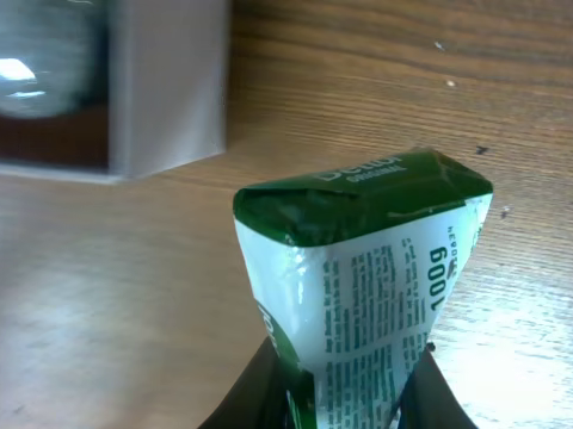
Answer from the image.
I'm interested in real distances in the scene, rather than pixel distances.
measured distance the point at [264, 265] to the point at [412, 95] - 15 centimetres.
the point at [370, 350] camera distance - 7 centimetres.
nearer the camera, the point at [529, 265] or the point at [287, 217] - The point at [287, 217].
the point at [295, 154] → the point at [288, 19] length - 7 centimetres.
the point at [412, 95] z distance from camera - 19 centimetres.
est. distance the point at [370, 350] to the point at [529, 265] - 17 centimetres.
